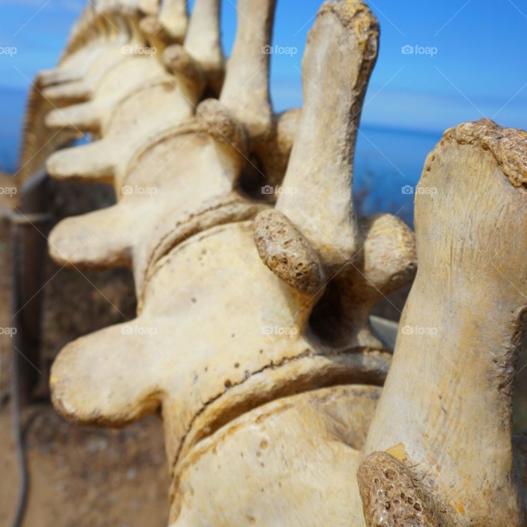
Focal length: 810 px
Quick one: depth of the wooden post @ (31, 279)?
roughly 2.851 m

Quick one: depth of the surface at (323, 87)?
roughly 1.160 m

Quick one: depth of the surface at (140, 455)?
roughly 2.603 m

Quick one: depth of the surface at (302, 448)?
roughly 1.063 m

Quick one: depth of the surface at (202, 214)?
roughly 1.332 m

